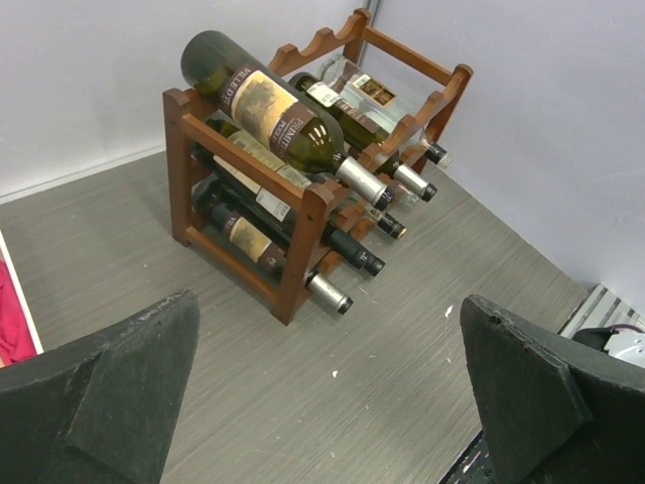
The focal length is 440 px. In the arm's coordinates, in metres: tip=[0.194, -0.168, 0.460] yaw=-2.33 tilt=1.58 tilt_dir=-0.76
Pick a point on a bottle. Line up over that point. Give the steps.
Bottle: at (292, 126)
Spot straight below the gripper: below the image
Offset right in the image ≈ -0.007 m
Offset up in the image ≈ 0.316 m
Image right, in the arm's axes = (cos(yaw), sin(yaw)) = (cos(-2.33), sin(-2.33)) = (-0.688, -0.725)
Image up, in the arm's axes = (-sin(yaw), cos(yaw)) = (0.725, -0.688)
Move = offset right × image right + offset up × image up = -0.007 × (-0.688, -0.725) + 0.316 × (0.725, -0.688) = (0.234, -0.212) m
Target = tip + move = (0.194, -0.168) + (0.234, -0.212) = (0.428, -0.380) m
Length of the move = √(0.234² + (-0.212)²) = 0.316 m
Already lined up (within 0.02 m)? 0.316 ≥ 0.02, so no
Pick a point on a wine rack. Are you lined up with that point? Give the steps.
Wine rack: at (315, 201)
Spot straight below the gripper: below the image
Offset right in the image ≈ 0.026 m
Offset up in the image ≈ 0.238 m
Image right, in the arm's axes = (cos(yaw), sin(yaw)) = (cos(-2.33), sin(-2.33)) = (-0.688, -0.725)
Image up, in the arm's axes = (-sin(yaw), cos(yaw)) = (0.725, -0.688)
Move = offset right × image right + offset up × image up = 0.026 × (-0.688, -0.725) + 0.238 × (0.725, -0.688) = (0.155, -0.183) m
Target = tip + move = (0.194, -0.168) + (0.155, -0.183) = (0.349, -0.351) m
Length of the move = √(0.155² + (-0.183)²) = 0.240 m
Lined up (within 0.02 m)? 0.240 ≥ 0.02, so no
